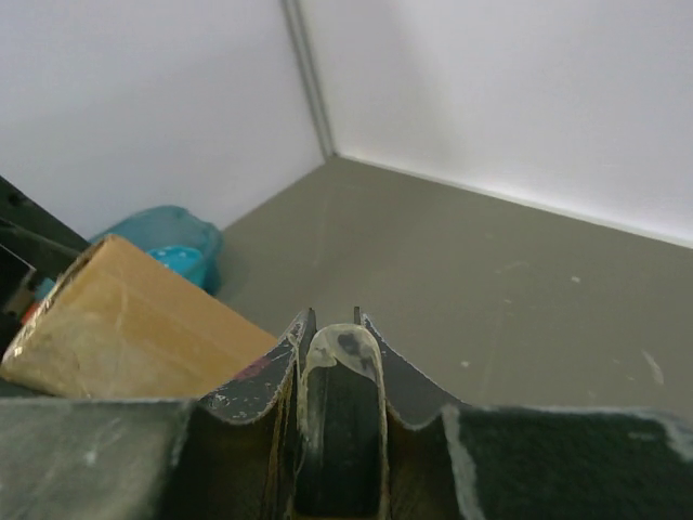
how about the spot at column 67, row 282, is it farther than 30cm from the camera
(A) No
(B) Yes
(A) No

Is the spot at column 530, row 192 at less than 96cm from the camera?
(A) Yes
(B) No
(A) Yes

Which sits in front relative to the camera, the spot at column 614, row 399 or the spot at column 486, row 504?
(A) the spot at column 614, row 399
(B) the spot at column 486, row 504
(B) the spot at column 486, row 504

